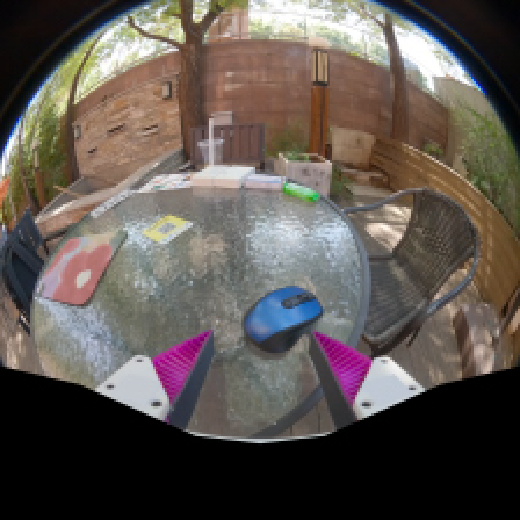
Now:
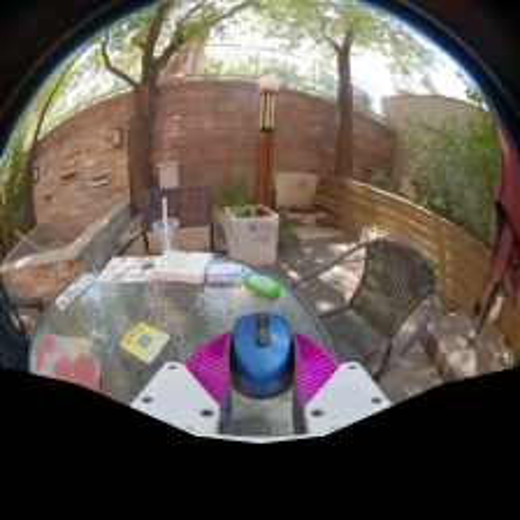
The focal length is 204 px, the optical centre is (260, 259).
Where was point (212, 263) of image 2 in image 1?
[252, 173]
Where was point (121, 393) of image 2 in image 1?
[125, 272]
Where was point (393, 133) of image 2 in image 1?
[446, 110]
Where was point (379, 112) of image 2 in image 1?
[432, 88]
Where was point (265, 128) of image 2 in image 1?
[319, 82]
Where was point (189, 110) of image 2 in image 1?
[240, 65]
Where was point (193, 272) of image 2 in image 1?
[231, 177]
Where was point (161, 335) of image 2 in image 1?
[185, 223]
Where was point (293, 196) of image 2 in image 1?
[349, 152]
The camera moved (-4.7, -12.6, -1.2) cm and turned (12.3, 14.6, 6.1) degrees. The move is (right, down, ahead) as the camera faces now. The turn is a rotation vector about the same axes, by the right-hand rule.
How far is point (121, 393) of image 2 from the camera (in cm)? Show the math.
Same point in image 1: (125, 272)
Lens distortion: too large to triangulate
Depth ≈ 21.8 cm
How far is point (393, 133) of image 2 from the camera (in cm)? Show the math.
Same point in image 1: (446, 110)
Lens distortion: too large to triangulate
Depth ≈ 358.5 cm
